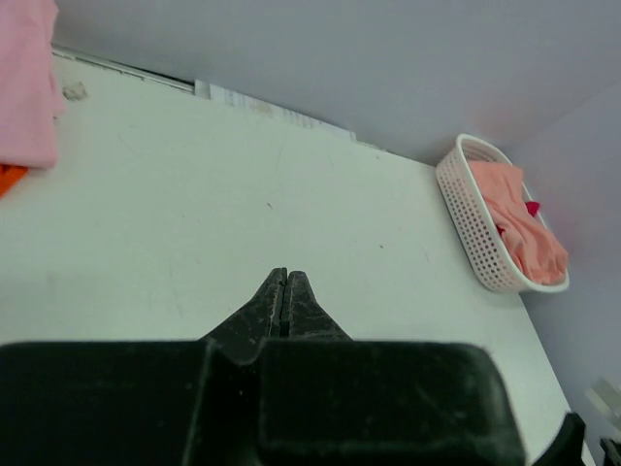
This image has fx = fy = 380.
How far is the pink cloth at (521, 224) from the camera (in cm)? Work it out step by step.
True span ≈ 28.6 cm
Opposite edges: (488, 162), (554, 283)
Span in the image = √((554 - 488)² + (283 - 162)²) = 138 px
Depth = focal length · true span / span in the image = 380 · 28.6 / 138 = 78.8 cm
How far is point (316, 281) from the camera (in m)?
0.513
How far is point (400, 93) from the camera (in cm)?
68.2
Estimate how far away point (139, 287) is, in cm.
38.1
